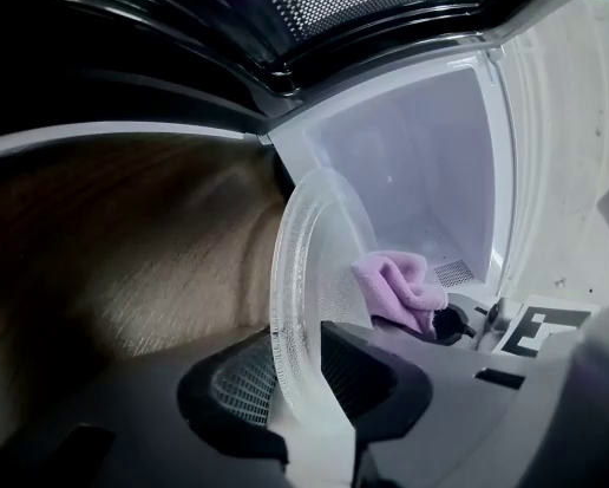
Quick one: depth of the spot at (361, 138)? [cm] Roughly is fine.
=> 36 cm
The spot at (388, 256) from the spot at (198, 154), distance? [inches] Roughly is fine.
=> 8 in
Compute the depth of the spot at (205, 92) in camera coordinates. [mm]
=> 55 mm
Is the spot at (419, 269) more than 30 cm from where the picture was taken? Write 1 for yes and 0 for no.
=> 0
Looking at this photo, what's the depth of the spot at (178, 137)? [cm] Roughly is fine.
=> 8 cm
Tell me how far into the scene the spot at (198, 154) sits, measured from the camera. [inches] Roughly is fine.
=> 4 in
